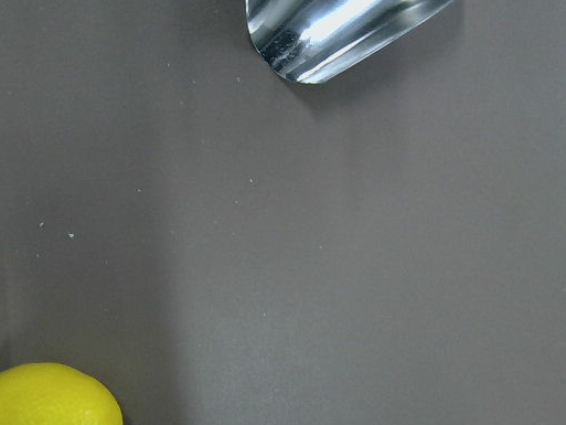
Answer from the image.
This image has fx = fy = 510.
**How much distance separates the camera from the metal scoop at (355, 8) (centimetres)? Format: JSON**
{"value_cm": 30.1}

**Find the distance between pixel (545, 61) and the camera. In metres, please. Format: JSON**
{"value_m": 0.334}

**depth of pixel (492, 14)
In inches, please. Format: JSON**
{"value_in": 13.0}

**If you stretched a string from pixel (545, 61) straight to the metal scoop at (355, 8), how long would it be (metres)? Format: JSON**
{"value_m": 0.133}

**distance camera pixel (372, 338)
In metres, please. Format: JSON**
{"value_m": 0.342}

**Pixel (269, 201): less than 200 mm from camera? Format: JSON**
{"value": false}

